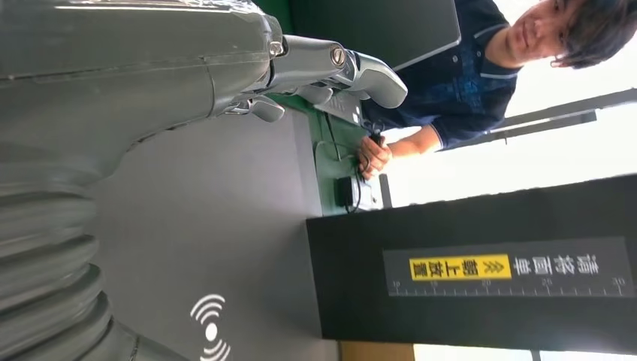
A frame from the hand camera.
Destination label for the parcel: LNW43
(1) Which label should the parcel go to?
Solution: LNW43
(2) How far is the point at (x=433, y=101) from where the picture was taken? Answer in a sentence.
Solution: I'd estimate 1.120m.
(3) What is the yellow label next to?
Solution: The yellow label is next to white Chinese characters on a dark panel, above a ruler scale.
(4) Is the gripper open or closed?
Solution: The robot hand looks open, with its fingers extended and holding nothing.
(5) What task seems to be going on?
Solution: A robot hand seems to be being set up or tested at a parcel scanning station while a person sits nearby.
